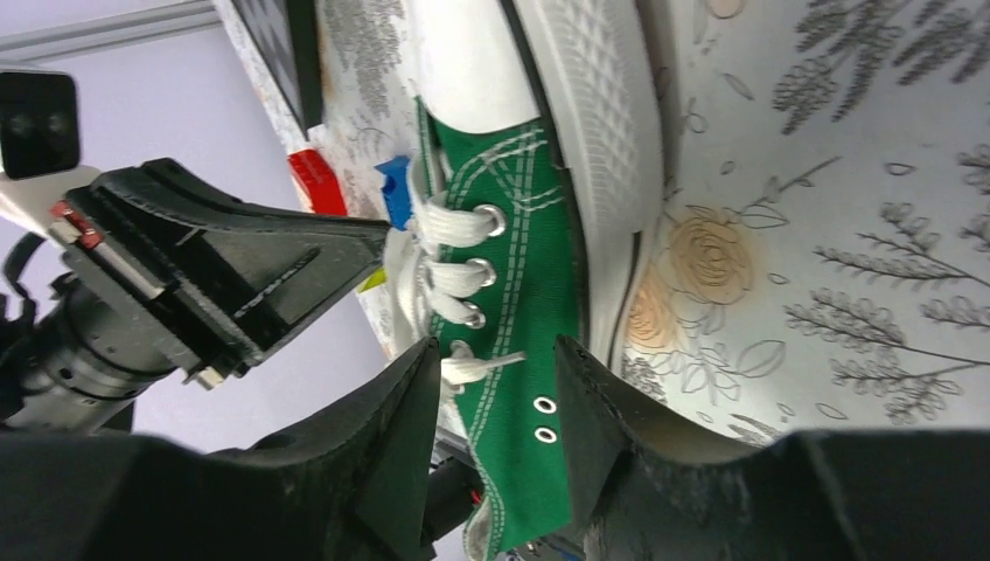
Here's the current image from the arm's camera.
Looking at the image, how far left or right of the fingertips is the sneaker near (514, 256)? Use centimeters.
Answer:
right: 0.5
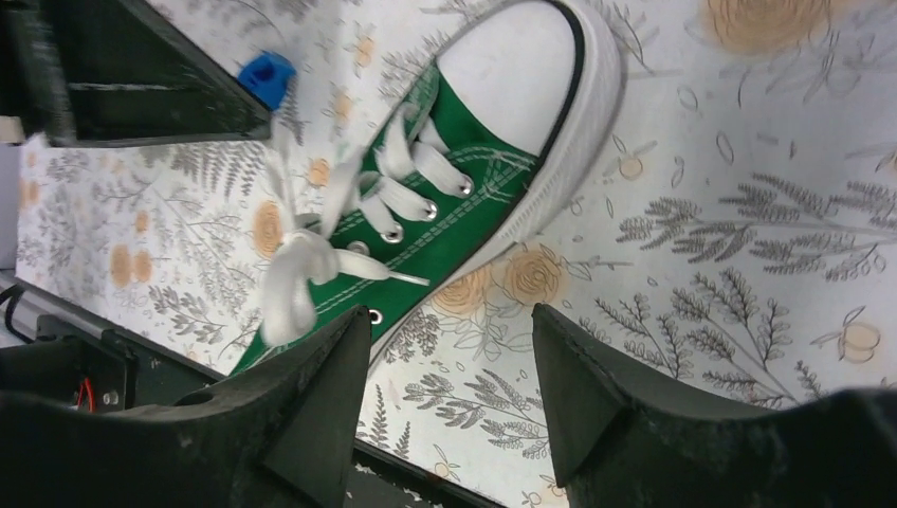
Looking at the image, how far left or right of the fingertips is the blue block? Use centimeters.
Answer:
left: 11.9
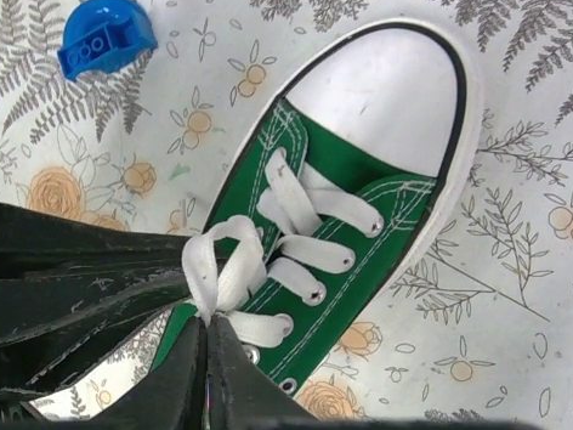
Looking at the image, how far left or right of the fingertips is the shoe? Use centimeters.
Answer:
right: 4.8
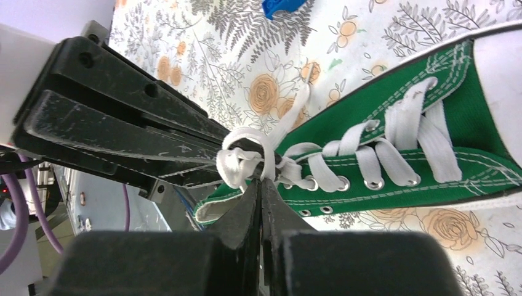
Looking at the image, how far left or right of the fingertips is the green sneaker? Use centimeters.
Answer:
right: 7.9
